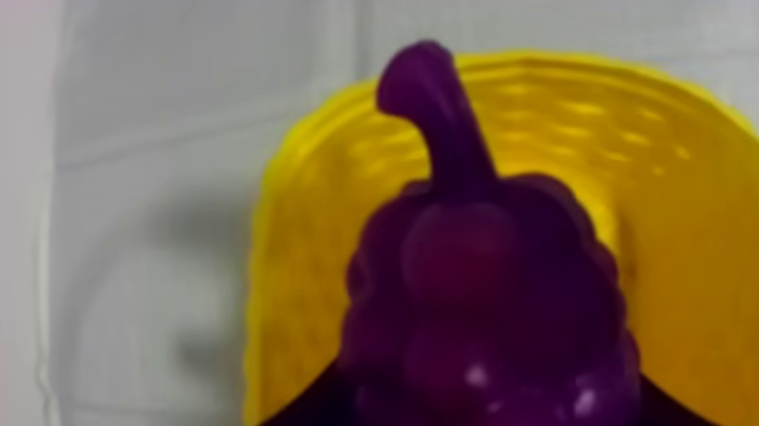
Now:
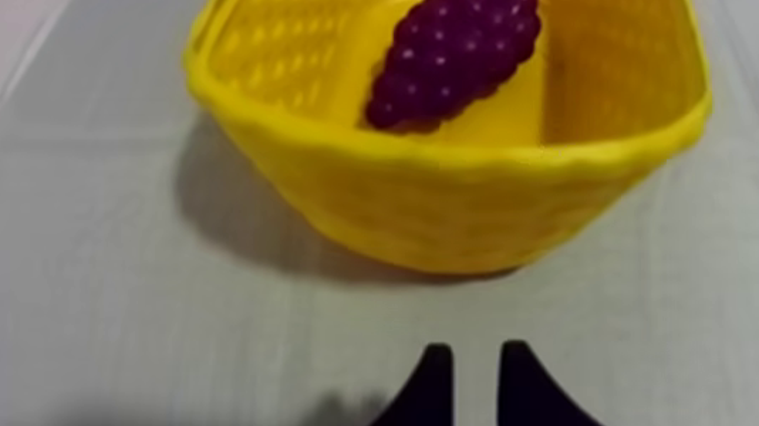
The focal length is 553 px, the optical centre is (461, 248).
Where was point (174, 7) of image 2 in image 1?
[166, 219]
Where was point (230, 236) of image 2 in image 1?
out of view
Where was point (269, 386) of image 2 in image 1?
out of view
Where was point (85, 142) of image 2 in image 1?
[153, 411]
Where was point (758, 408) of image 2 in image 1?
out of view
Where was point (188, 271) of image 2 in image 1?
out of view
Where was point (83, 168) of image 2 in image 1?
out of view
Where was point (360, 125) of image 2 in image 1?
hidden
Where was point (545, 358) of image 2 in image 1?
out of view
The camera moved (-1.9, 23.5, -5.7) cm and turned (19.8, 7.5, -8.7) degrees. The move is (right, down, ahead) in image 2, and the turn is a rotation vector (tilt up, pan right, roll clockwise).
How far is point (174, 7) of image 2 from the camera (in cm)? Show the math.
In image 1: (166, 219)
Lens distortion: too large to triangulate
Estimated depth: about 34.3 cm
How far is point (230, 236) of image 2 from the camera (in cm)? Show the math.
In image 1: out of view, so can't triangulate
Estimated depth: about 26.6 cm
